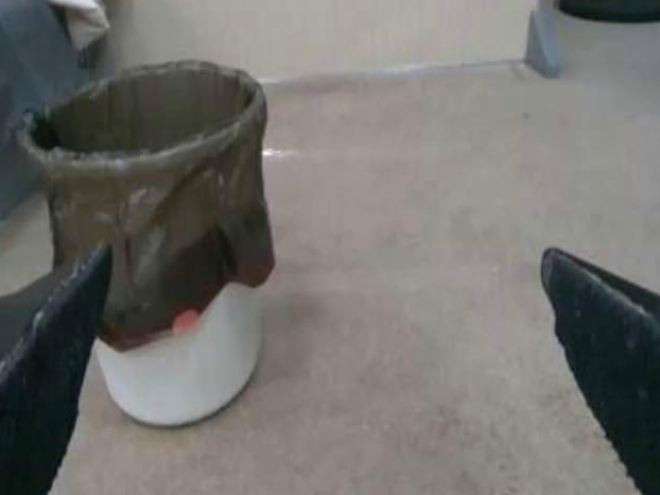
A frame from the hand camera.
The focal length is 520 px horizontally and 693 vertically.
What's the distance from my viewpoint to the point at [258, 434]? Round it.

20 in

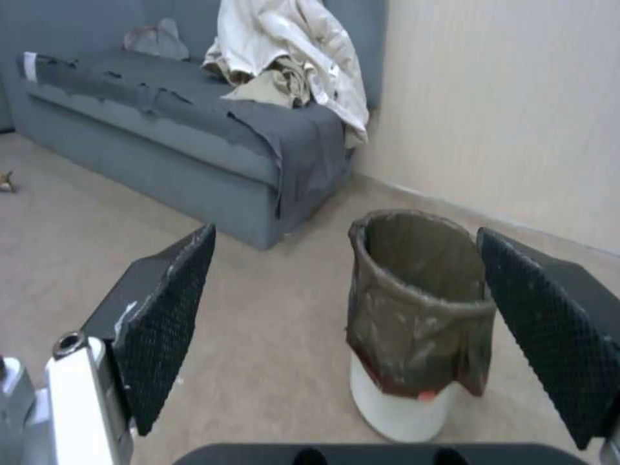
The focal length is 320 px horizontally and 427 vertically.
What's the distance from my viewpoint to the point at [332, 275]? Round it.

35 in

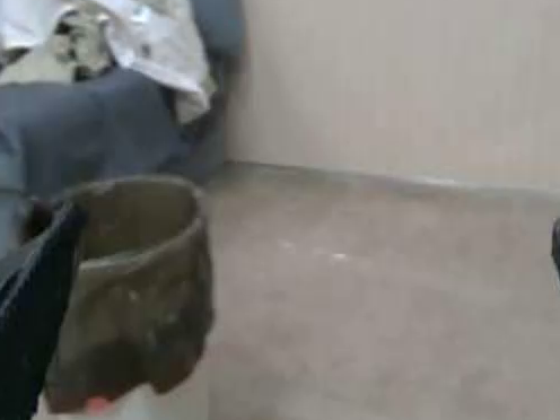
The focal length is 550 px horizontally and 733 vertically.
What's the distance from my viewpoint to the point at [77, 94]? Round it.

45 in

